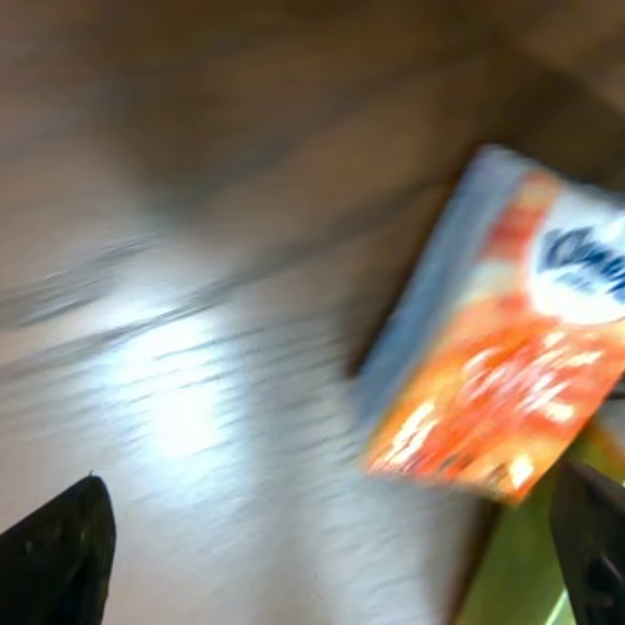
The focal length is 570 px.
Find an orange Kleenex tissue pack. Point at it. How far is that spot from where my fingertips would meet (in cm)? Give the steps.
Where the fingertips would meet: at (316, 517), depth ≈ 9.5 cm
Orange Kleenex tissue pack: at (552, 276), depth ≈ 11.6 cm
Ahead = object depth − fingertip depth = 11.6 − 9.5 = 2.1 cm
Right of the fingertips ≈ 4.9 cm
Down from the fingertips ≈ -4.2 cm
Total distance = √(ahead² + right² + down²) = √(2.1² + 4.9² + (-4.2)²) = 6.8 cm
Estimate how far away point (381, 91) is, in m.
0.125
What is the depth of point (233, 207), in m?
0.134
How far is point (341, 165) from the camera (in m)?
0.131
